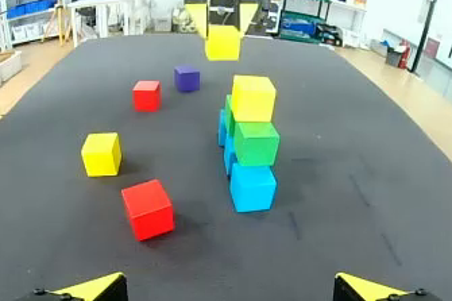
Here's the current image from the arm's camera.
**Question:** If the red cube seen at (146, 200) is going to bump into the blue cube seen at (251, 186) by moving sideways, it has to move which way in the picture, right or left?
1. left
2. right
**Answer:** 2

**Question:** If a robot correctly reported which side of the green cube seen at (257, 139) the red cube seen at (146, 200) is on, what did it report, right or left?
1. right
2. left
**Answer:** 2

**Question:** Trading the positions of the yellow cube seen at (101, 150) and the blue cube seen at (251, 186), which of them, the blue cube seen at (251, 186) or the yellow cube seen at (101, 150), moves to the left?
1. the yellow cube
2. the blue cube
**Answer:** 2

